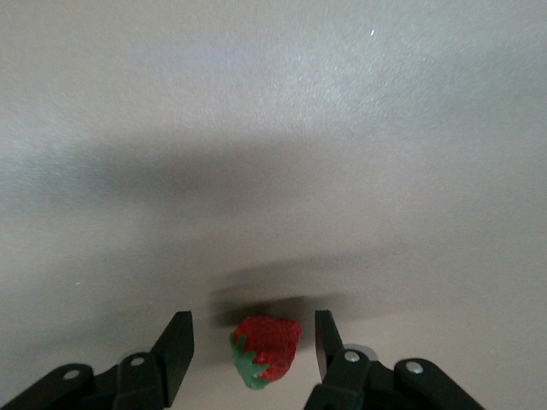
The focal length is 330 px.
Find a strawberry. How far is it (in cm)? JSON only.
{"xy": [265, 341], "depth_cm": 15.0}
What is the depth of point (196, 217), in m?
0.156
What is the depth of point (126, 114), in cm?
14.4
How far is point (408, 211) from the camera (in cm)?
16.0
